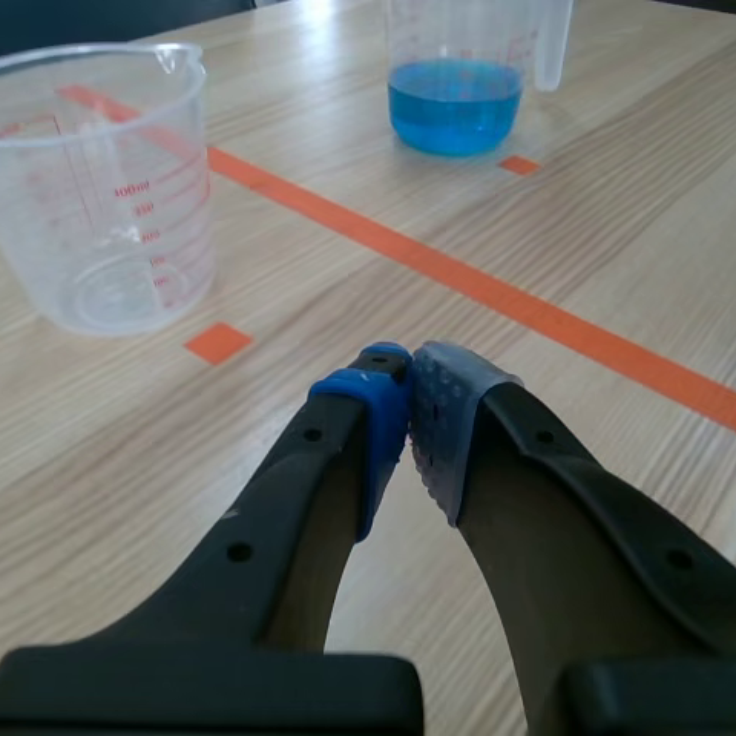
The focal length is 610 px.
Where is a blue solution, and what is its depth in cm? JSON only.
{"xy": [451, 106], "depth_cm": 33.0}
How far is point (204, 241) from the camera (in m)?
0.238
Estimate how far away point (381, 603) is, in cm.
16.1
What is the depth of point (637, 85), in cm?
44.5
